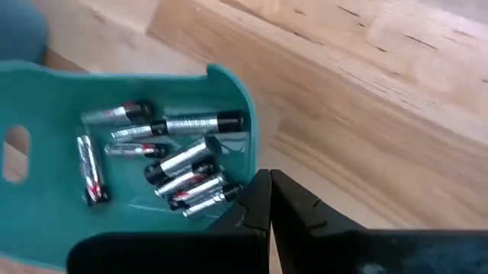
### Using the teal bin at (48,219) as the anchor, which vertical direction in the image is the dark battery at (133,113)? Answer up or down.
up

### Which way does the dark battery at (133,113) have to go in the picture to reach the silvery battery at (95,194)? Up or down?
down

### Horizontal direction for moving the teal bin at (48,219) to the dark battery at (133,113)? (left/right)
right

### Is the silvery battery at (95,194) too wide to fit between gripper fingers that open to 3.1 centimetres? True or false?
false

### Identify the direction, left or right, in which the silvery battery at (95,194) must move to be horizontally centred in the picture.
right

